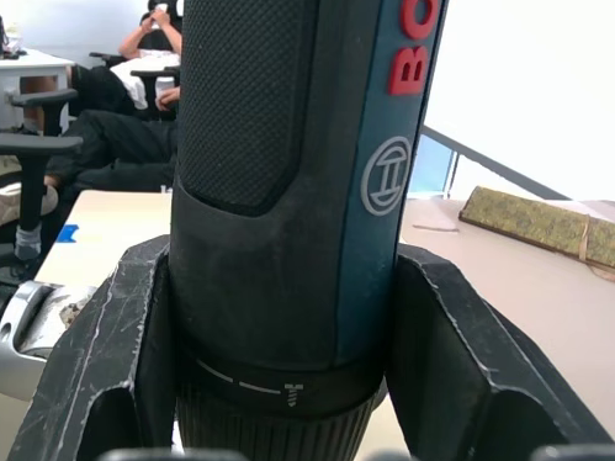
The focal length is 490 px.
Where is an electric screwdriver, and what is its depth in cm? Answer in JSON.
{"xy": [316, 1], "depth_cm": 5.5}
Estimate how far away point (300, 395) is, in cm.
7.3
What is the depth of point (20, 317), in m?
0.24
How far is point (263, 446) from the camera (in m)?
0.08
